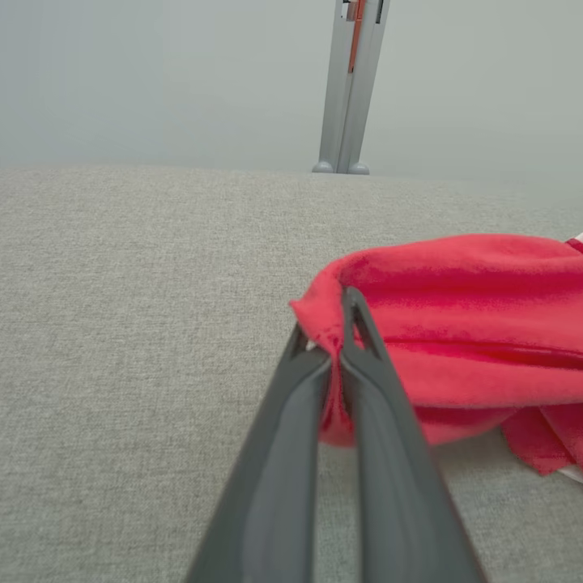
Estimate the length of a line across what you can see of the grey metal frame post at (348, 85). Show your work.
Real size: about 7.7 cm
Edge pixels: (327, 83), (373, 88)
Size in pixels = sqrt((373 - 327)^2 + (88 - 83)^2) = 46 px
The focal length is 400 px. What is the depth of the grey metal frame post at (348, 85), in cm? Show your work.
Distance = focal length * real size / size in pixels = 400 * 7.7 / 46 = 67.0 cm
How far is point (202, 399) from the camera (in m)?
0.173
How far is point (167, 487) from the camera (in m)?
0.145
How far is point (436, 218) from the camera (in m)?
0.325
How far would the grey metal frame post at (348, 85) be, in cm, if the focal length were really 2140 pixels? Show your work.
Distance = focal length * real size / size in pixels = 2140 * 7.7 / 46 = 358.2 cm
